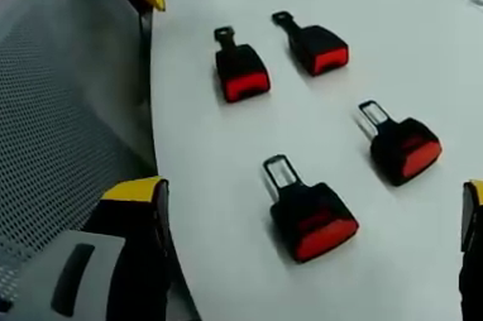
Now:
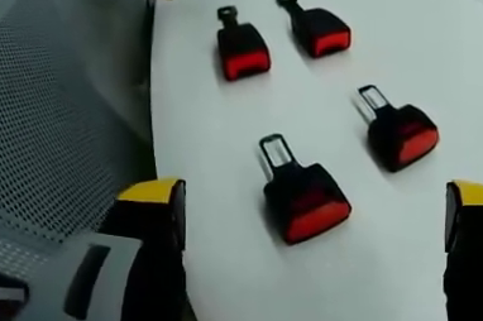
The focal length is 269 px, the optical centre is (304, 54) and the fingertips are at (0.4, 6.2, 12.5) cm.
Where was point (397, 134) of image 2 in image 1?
[400, 148]
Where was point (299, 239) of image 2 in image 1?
[308, 257]
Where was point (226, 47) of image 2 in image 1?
[225, 69]
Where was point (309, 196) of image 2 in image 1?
[315, 215]
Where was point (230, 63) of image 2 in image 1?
[230, 85]
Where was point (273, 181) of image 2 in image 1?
[279, 201]
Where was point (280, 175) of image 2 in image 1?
[285, 195]
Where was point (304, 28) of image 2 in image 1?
[301, 46]
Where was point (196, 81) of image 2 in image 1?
[197, 103]
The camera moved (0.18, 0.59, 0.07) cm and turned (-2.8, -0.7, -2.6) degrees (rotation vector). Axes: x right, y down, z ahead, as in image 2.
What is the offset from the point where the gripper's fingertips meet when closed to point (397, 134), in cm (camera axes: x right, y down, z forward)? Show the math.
Match in image 1: (400, 148)
Lens distortion: too large to triangulate
Estimated depth ≈ 19.7 cm
Right of the camera ≈ 7.3 cm
Down from the camera ≈ 6.4 cm
From the fingertips = (right, down, depth) - fingertips = (7.3, 6.4, 19.7) - (0.4, 6.2, 12.5) = (6.9, 0.2, 7.2) cm
If I closed now, would that point be between the fingertips? no
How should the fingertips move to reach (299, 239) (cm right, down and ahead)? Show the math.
Match in image 1: (308, 257)
Lens distortion: too large to triangulate
Estimated depth ≈ 15.3 cm
Right of the camera ≈ -0.4 cm
Down from the camera ≈ 12.8 cm
From the fingertips = (right, down, depth) - fingertips = (-0.4, 12.8, 15.3) - (0.4, 6.2, 12.5) = (-0.8, 6.6, 2.8) cm
If I closed now, would that point be between the fingertips? no
